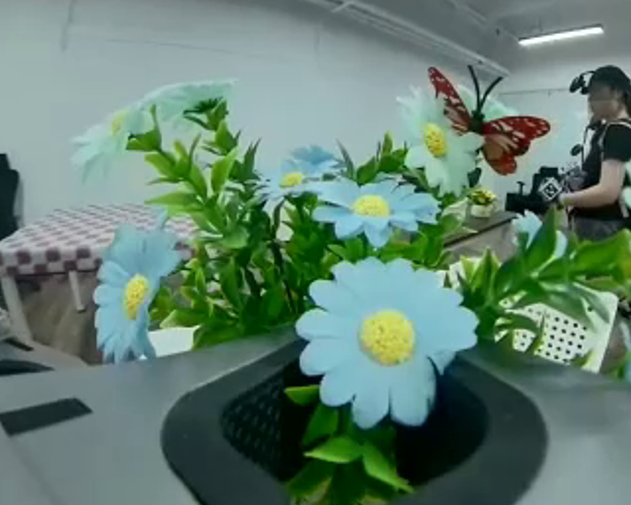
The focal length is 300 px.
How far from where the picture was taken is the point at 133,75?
2307 millimetres

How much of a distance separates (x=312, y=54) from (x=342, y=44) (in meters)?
0.440

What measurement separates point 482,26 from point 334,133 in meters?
3.310

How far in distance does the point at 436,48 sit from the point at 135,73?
12.759 ft

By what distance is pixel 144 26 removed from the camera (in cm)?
215.0

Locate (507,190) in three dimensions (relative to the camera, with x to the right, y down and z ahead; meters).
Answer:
(3.557, -1.004, 4.736)

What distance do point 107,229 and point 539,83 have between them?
6.057 metres

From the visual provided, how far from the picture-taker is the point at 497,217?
1.725 meters

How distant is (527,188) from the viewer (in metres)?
4.505

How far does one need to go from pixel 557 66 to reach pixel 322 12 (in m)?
4.103

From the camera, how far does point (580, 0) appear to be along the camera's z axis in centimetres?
216.2

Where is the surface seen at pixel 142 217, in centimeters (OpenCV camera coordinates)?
(-98.0, -15.3, 161.9)

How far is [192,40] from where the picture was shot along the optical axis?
237.8 centimetres

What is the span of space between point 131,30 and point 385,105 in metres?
3.098

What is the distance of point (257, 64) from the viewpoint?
272.0 centimetres

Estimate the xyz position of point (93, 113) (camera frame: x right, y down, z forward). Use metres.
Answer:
(-2.114, -1.127, 2.293)

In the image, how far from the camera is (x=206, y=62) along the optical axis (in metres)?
2.518

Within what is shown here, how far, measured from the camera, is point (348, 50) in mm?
3040
